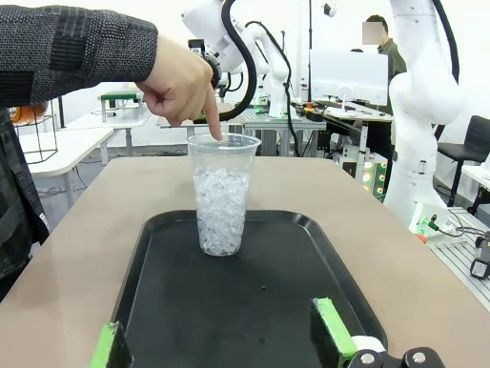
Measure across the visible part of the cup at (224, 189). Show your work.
Real size ≈ 15.9 cm
Opposite edges: (223, 133), (227, 254)
Apparent size = √((227 − 223)² + (254 − 133)²) = 121 px
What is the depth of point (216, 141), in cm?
44.0
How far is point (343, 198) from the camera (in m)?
0.633
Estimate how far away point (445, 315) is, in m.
0.326
